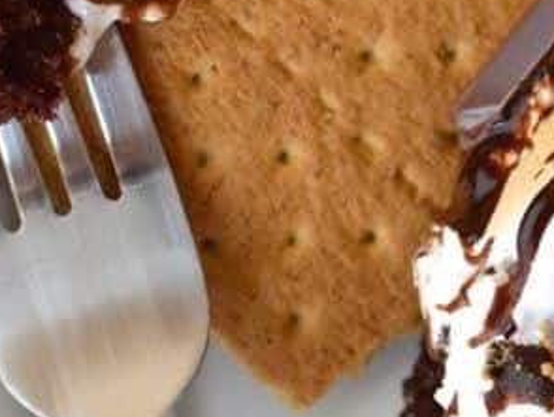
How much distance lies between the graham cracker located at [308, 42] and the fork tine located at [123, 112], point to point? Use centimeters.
Approximately 2.5 cm
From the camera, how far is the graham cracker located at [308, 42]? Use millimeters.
Approximately 322 mm
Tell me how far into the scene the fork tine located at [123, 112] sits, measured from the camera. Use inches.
Approximately 12.5 in
